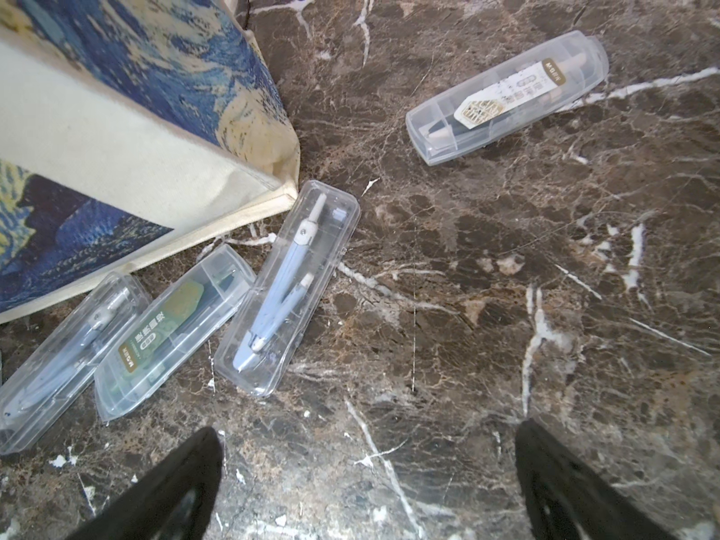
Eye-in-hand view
Which direction and how far sideways to align the fingertips with the frosted case at 39,392, in mm? Roughly is fine. Tell me briefly. Maybe 243 millimeters to the left.
I want to know the distance between the gripper fingertips and the marble. (in mm) Roughly is fine. Tell me briefly. Something like 158 millimeters.
I need the approach-axis distance from the fingertips to the frosted case at 39,392. (in mm) Roughly is fine. Tell me briefly. Approximately 96 millimeters.
